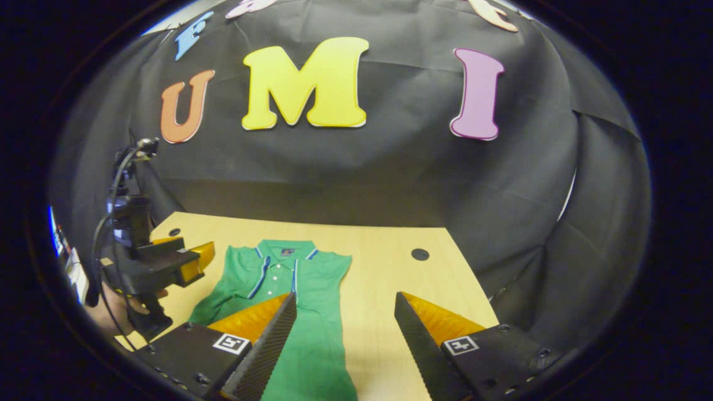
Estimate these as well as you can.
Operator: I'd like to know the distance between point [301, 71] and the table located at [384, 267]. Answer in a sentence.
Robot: The straight-line distance between point [301, 71] and the table located at [384, 267] is 0.620 m.
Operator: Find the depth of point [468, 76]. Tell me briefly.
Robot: Point [468, 76] appears at a camera distance of 0.365 m.
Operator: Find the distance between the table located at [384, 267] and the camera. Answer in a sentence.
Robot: The camera's distance to the table located at [384, 267] comes out to 0.487 m.
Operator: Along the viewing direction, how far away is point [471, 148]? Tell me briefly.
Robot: Point [471, 148] is at a depth of 0.479 m.
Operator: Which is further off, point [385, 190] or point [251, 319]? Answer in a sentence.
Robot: Of point [385, 190] and point [251, 319], the one sitting further away is point [385, 190].
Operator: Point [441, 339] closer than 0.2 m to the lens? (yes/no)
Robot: yes
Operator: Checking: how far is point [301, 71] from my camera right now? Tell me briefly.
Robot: Point [301, 71] lies at roughly 0.407 m from the camera.
